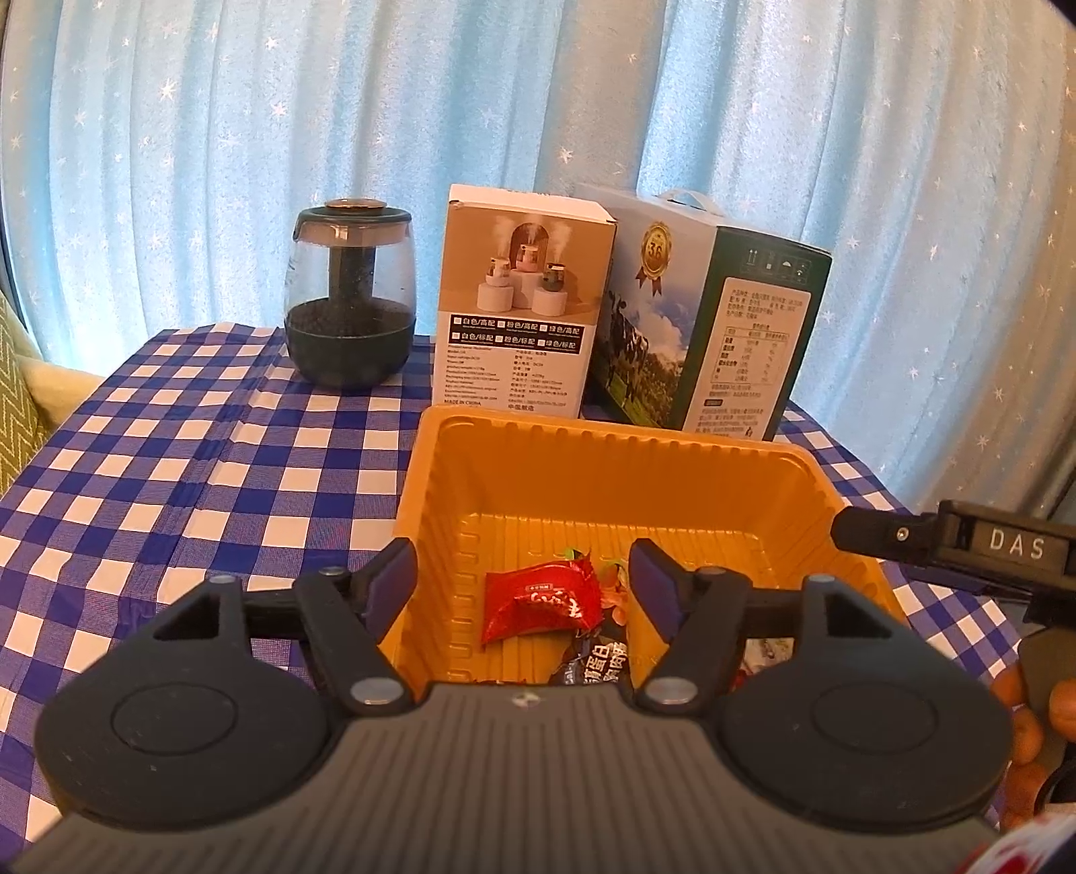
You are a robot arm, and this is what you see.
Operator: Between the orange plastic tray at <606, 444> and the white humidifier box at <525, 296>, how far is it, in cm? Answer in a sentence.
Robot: Between the white humidifier box at <525, 296> and the orange plastic tray at <606, 444>, the distance is 14.8 cm.
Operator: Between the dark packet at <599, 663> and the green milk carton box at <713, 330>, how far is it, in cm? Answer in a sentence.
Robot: Between the green milk carton box at <713, 330> and the dark packet at <599, 663>, the distance is 24.0 cm.
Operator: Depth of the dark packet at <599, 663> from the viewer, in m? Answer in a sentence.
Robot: The distance between the lens and the dark packet at <599, 663> is 0.218 m.
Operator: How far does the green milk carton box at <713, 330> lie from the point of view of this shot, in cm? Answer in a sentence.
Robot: The camera sees the green milk carton box at <713, 330> at a depth of 33.8 cm.
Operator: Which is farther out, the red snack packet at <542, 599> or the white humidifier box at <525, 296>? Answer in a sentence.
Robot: Of the red snack packet at <542, 599> and the white humidifier box at <525, 296>, the more remote from the camera is the white humidifier box.
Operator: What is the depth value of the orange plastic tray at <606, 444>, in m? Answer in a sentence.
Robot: Looking through the camera, the orange plastic tray at <606, 444> is about 0.306 m away.
